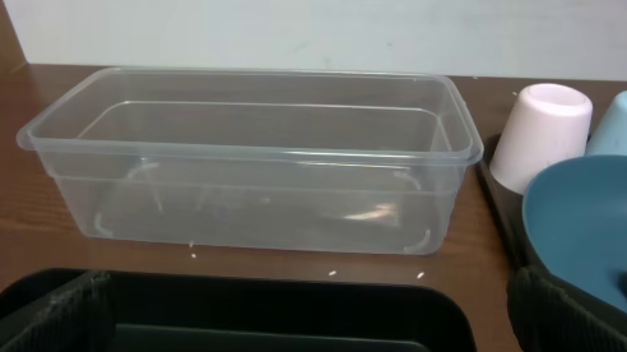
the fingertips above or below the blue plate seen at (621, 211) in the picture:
below
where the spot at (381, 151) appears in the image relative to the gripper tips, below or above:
above
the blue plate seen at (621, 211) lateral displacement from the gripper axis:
24cm to the right
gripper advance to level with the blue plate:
20cm
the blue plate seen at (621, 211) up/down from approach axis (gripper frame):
12cm down
